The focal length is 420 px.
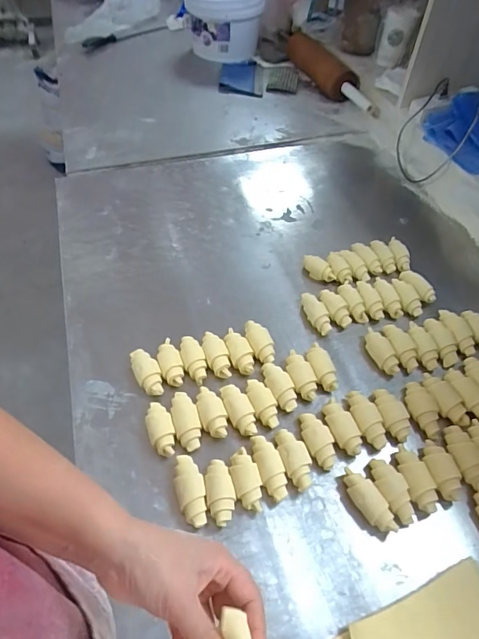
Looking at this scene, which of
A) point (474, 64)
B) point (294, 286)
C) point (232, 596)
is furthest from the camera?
point (474, 64)

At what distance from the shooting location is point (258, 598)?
0.972ft

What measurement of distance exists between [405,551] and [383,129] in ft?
3.08

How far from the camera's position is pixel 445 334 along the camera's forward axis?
0.66 metres

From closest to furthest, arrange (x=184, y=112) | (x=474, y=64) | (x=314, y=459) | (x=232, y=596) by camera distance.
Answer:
(x=232, y=596) → (x=314, y=459) → (x=474, y=64) → (x=184, y=112)

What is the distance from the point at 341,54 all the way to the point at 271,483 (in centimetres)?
116.1

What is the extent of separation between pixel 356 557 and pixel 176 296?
0.47 metres

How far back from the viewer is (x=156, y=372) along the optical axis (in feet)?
1.99

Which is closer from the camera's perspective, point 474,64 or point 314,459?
point 314,459

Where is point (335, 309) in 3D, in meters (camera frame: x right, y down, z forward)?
(0.158, -0.016, 0.688)

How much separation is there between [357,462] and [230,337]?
254 mm

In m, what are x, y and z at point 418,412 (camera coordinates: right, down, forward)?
(0.249, 0.130, 0.582)

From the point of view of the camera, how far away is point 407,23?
1.03 metres

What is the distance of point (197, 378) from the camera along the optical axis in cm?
62.1

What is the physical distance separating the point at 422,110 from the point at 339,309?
56.9cm

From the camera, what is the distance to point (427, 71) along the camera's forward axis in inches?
35.71

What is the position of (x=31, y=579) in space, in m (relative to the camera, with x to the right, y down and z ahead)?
(-0.144, 0.180, 0.290)

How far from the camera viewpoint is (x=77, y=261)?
781 mm

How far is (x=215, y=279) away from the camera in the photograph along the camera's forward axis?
0.75m

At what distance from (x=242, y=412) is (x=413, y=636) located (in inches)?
11.88

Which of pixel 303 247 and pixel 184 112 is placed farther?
pixel 184 112

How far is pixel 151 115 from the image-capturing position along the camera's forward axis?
1067 millimetres

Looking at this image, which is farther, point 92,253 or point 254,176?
point 254,176
